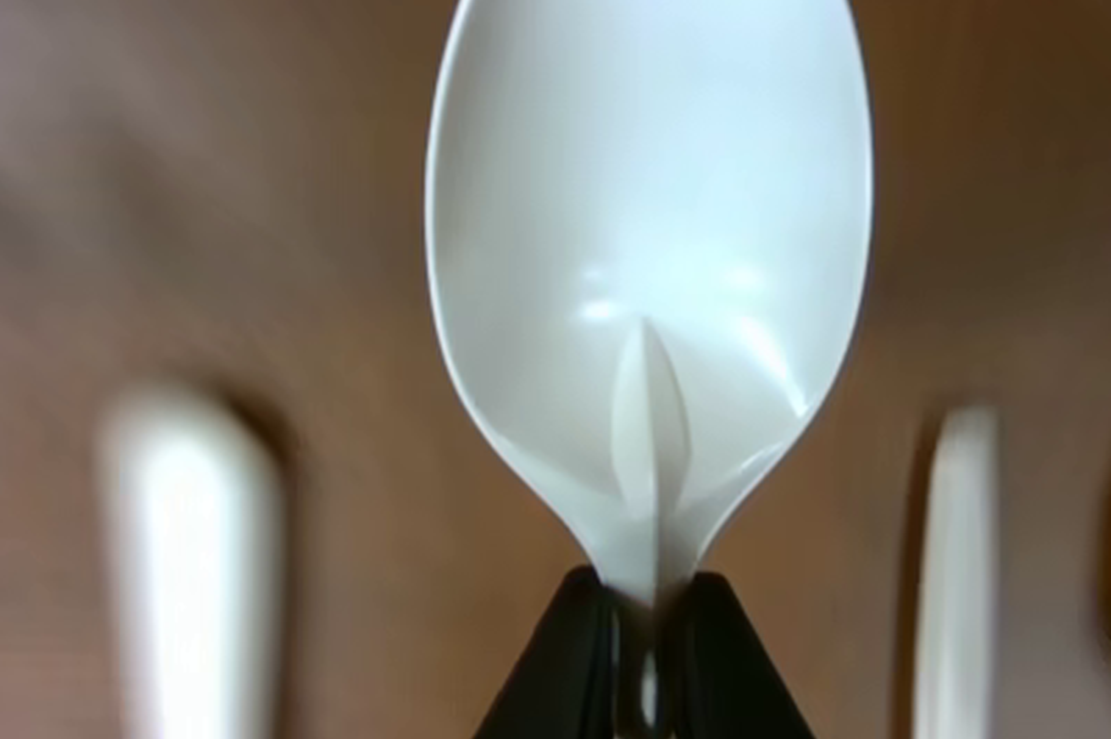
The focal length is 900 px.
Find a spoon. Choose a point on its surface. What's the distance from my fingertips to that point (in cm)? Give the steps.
Where the fingertips would meet: pixel (642, 611), depth ≈ 9.5 cm
Spoon: pixel (193, 482), depth ≈ 14.0 cm
Forward = object depth - fingertip depth = 14.0 - 9.5 = 4.5 cm
Right of the fingertips ≈ -7.0 cm
Down from the fingertips ≈ -0.3 cm
Distance = sqrt(forward^2 + right^2 + down^2) = sqrt(4.5^2 + (-7.0)^2 + (-0.3)^2) = 8.3 cm
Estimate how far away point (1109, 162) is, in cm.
13.4
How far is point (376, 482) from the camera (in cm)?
14.1
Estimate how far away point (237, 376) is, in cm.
13.9
